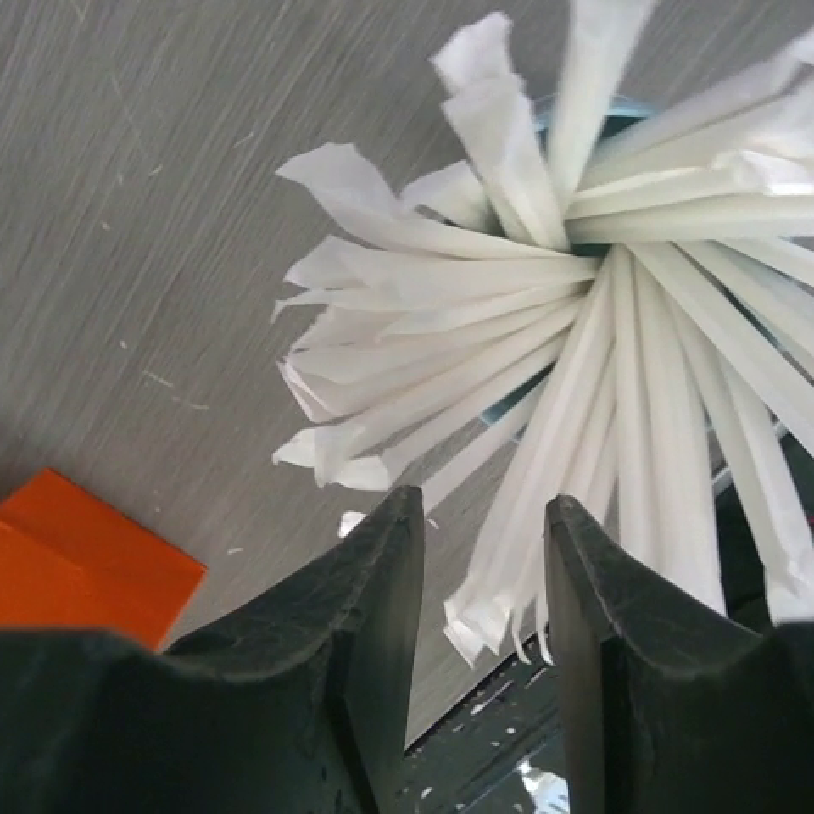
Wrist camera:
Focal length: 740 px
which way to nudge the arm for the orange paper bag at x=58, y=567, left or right Left, that's it.
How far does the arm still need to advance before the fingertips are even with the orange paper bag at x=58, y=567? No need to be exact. Around 10 centimeters to go.
